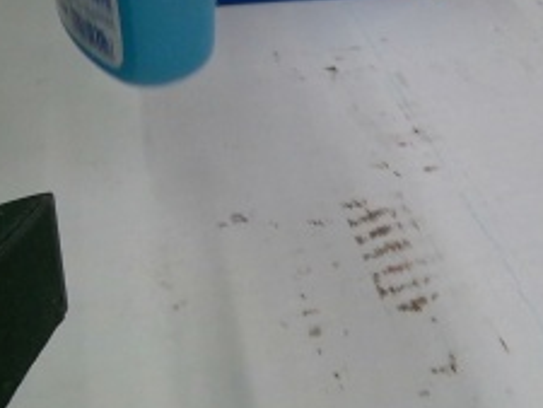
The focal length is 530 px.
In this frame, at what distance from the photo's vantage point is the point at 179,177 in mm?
305

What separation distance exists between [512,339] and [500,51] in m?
0.238

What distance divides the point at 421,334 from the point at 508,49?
0.849ft

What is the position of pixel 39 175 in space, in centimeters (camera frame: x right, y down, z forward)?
(-13.2, -1.7, 29.6)

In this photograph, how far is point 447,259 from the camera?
29.1 cm

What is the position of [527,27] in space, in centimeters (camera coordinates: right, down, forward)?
(21.1, -14.5, 42.6)

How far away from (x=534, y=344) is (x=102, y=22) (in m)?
0.250

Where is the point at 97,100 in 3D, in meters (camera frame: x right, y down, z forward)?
(-0.112, -0.067, 0.333)

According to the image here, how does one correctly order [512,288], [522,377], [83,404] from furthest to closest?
[512,288] > [522,377] > [83,404]

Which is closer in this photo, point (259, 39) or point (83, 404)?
point (83, 404)

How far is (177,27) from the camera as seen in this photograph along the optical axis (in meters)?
0.186

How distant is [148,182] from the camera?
30.1 cm

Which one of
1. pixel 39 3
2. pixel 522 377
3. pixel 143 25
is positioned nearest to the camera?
pixel 143 25

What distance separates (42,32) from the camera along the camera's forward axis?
14.36 inches

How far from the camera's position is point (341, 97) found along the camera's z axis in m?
0.356

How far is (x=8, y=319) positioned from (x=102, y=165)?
0.792ft

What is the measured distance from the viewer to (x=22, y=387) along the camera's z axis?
0.762 ft

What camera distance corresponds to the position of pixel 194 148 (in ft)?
1.045

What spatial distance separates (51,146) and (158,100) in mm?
72

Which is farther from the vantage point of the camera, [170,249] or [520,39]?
[520,39]

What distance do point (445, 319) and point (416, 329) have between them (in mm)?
17

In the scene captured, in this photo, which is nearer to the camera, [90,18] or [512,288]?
[90,18]

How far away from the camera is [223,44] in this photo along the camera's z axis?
376mm
